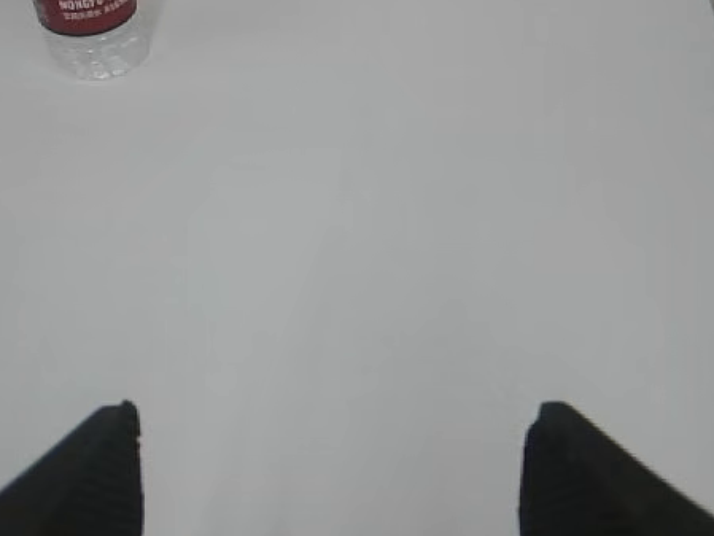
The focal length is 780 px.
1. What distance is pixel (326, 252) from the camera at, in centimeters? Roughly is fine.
43 centimeters, roughly.
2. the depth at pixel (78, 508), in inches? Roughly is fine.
4 inches.
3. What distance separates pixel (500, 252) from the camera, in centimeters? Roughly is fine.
Roughly 43 centimeters.
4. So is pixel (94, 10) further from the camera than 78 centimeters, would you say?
No
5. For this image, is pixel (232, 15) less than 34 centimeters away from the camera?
No
